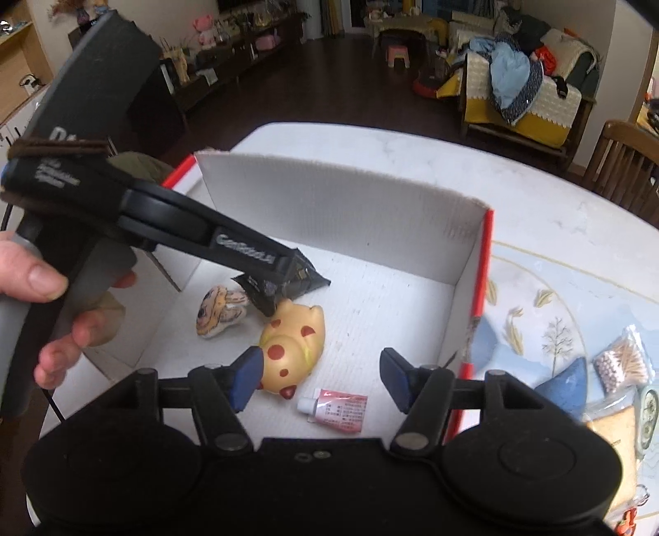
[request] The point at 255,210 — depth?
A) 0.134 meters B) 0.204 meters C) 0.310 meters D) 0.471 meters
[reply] C
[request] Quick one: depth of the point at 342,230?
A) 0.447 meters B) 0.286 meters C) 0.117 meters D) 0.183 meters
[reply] B
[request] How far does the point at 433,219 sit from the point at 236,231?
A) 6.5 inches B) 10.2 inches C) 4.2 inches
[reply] A
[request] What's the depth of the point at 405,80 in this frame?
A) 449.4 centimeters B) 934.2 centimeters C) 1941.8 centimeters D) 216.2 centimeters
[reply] D
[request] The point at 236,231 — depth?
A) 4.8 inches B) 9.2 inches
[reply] A
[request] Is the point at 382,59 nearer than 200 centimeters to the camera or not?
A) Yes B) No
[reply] B
